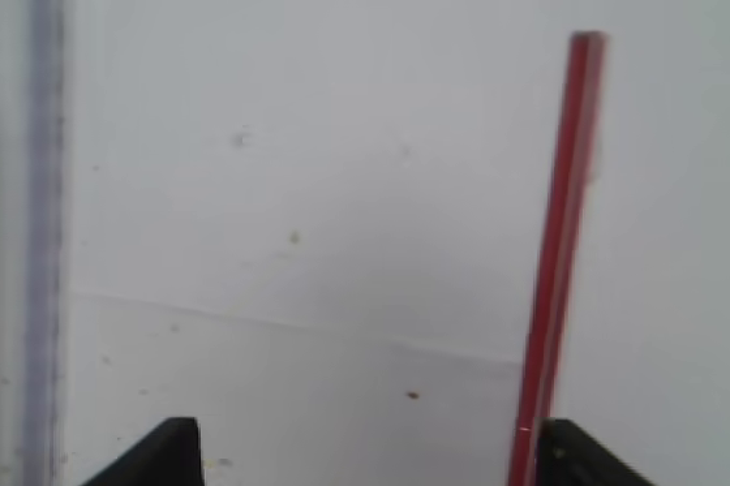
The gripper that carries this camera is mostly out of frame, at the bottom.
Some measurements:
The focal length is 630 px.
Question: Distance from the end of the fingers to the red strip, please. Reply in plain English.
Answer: Approximately 135 mm.

